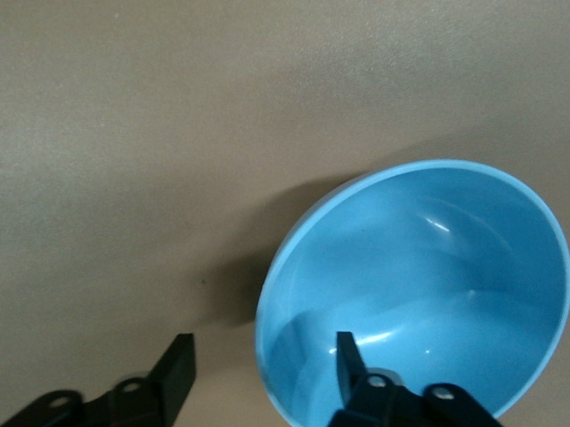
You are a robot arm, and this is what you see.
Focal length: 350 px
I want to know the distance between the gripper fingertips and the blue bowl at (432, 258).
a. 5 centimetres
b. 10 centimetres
b.
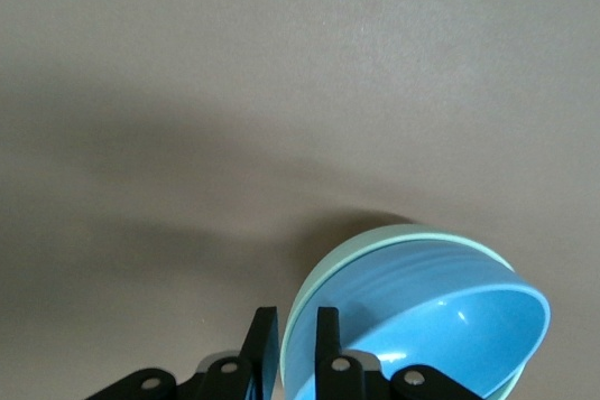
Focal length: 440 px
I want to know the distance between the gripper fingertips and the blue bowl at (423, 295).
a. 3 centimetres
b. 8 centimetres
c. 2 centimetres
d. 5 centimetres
d.
